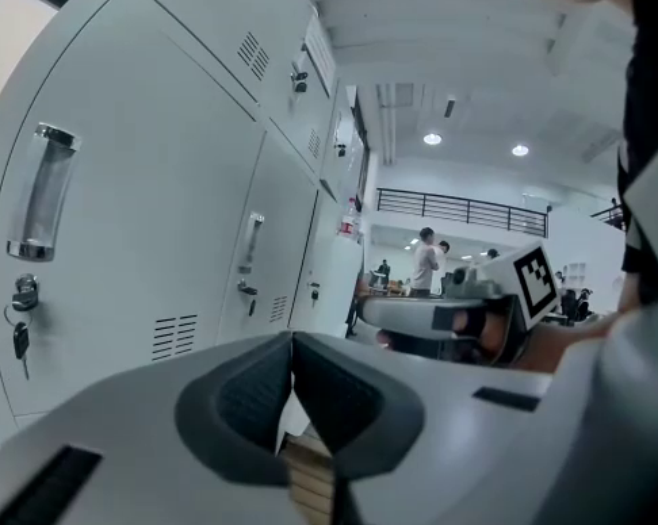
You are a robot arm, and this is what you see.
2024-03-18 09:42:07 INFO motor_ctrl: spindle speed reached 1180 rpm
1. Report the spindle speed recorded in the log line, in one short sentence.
The recorded spindle speed is 1180 rpm.
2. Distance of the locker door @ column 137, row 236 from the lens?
14.8 cm
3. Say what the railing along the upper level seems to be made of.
The railing seems to be made of metal.
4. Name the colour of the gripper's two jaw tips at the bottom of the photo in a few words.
Black or dark grey
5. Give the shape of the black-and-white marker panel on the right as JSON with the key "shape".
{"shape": "square"}
